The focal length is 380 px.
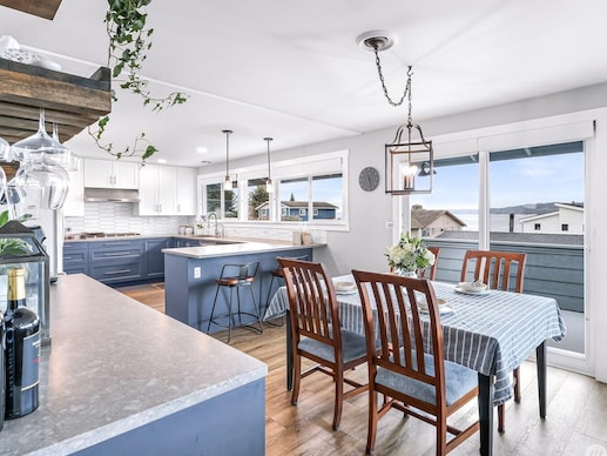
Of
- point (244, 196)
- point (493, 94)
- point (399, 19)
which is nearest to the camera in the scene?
point (399, 19)

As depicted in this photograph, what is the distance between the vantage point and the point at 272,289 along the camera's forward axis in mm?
4866

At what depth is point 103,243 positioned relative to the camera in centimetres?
639

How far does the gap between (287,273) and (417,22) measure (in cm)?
165

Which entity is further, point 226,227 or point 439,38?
point 226,227

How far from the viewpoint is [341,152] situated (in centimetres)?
479

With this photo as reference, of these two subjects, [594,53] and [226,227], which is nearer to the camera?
[594,53]

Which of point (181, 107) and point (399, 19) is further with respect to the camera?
point (181, 107)

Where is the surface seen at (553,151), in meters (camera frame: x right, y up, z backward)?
(2.20, 0.67, -3.20)

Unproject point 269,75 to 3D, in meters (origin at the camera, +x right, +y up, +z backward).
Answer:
(-0.25, 1.11, -2.74)

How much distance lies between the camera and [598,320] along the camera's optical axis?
2874mm

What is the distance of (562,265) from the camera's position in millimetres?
3465

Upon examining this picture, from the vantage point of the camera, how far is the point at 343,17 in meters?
1.91

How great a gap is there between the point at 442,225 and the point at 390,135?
1.15 meters

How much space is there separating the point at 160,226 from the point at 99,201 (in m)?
1.34

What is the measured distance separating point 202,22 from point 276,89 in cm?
109

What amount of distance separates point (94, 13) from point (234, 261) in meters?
2.94

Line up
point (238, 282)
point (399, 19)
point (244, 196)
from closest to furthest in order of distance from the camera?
1. point (399, 19)
2. point (238, 282)
3. point (244, 196)

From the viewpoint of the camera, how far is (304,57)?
2.40 metres

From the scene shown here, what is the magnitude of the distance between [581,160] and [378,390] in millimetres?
2602

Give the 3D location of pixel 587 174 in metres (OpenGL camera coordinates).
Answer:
(2.32, 0.44, -2.97)

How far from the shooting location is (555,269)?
3515 millimetres

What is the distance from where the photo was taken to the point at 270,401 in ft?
8.71
